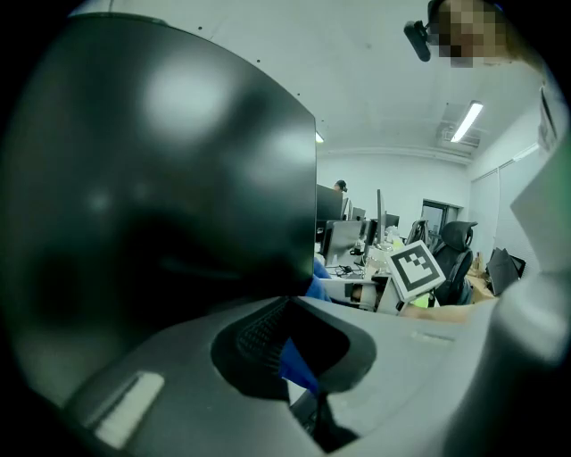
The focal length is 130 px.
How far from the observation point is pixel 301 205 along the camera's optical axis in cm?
15.3

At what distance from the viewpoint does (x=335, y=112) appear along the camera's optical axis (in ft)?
7.966

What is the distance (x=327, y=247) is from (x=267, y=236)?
25.84 inches

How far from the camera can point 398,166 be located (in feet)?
8.649

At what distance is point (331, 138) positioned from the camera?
3.467 m

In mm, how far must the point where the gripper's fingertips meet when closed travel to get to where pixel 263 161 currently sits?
118

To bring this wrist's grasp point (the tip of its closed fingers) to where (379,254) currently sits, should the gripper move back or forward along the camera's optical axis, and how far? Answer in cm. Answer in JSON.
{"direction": "forward", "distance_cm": 32.8}

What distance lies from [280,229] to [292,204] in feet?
0.100

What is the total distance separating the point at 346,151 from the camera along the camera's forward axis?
3187mm

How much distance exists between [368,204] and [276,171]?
12.427ft

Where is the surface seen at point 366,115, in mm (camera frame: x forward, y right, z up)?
(2240, 1797, 2576)

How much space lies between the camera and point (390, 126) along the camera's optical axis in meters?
2.280

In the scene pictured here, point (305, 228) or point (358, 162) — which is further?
point (358, 162)

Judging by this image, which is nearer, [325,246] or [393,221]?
[325,246]

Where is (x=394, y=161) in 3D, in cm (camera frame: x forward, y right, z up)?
(266.4, 274.5, 173.3)

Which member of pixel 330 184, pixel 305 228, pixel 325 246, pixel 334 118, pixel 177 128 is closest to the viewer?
pixel 177 128

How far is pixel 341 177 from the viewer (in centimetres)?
350.8

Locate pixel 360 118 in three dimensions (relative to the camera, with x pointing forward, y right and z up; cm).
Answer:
(238.1, 173.2, 259.9)

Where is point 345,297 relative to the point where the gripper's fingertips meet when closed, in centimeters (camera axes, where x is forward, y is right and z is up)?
(6.8, 7.9, -4.9)

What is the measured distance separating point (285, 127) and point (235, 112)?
59mm

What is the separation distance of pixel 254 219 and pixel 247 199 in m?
0.018

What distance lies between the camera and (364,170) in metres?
3.148

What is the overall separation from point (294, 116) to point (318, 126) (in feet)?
12.963

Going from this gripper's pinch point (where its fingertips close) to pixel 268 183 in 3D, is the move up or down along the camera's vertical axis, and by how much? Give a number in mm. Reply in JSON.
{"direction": "up", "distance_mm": 95}

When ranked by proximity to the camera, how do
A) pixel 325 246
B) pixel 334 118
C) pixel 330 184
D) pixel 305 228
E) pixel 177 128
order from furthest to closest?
pixel 330 184
pixel 334 118
pixel 325 246
pixel 305 228
pixel 177 128

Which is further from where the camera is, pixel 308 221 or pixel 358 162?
pixel 358 162

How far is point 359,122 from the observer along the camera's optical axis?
254.5 centimetres
